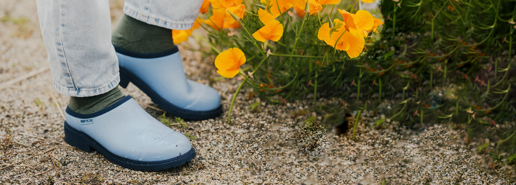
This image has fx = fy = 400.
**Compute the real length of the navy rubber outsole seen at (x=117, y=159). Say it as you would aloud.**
twenty-four centimetres

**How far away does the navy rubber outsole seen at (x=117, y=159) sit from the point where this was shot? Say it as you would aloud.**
seventy-three centimetres

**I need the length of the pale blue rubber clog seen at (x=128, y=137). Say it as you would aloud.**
twenty-four centimetres

